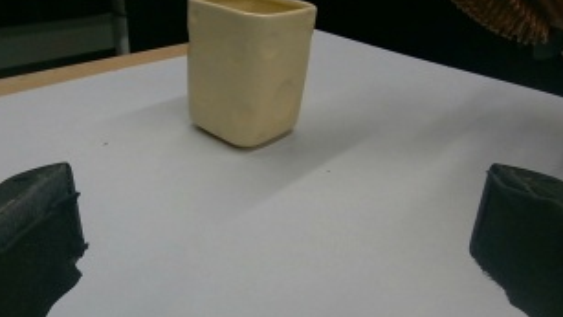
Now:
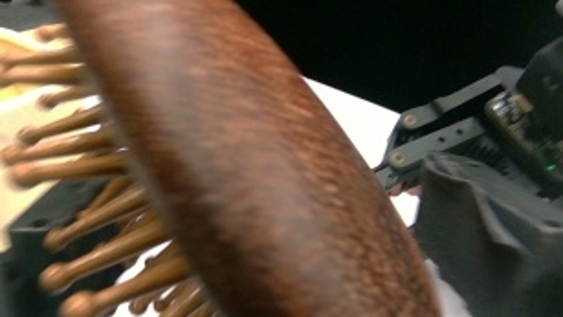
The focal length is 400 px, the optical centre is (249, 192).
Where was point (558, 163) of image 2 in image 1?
out of view
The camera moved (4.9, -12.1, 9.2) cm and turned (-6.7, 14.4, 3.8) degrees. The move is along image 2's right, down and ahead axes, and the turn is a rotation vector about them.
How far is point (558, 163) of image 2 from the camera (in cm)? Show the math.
Match in image 1: out of view, so can't triangulate
Depth ~ 16.7 cm
